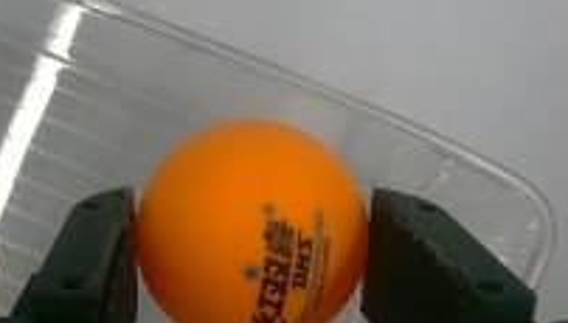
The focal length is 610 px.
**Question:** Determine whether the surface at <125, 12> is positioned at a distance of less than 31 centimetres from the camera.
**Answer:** yes

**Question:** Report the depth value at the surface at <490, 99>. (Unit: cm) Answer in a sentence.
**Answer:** Seen from the camera, the surface at <490, 99> lies at a depth of 20.5 centimetres.

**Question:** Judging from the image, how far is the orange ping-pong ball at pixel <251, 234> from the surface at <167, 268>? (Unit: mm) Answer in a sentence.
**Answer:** The orange ping-pong ball at pixel <251, 234> and the surface at <167, 268> are 13 millimetres apart.

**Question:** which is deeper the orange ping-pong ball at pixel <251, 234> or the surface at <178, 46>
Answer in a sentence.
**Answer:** Of the orange ping-pong ball at pixel <251, 234> and the surface at <178, 46>, the one farther from the camera is the surface at <178, 46>.

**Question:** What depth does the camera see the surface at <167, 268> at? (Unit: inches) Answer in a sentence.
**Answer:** Relative to the camera, the surface at <167, 268> sits at a depth of 3.2 inches.

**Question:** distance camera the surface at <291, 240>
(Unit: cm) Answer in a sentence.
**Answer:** From the lens, the surface at <291, 240> is about 7.8 centimetres away.

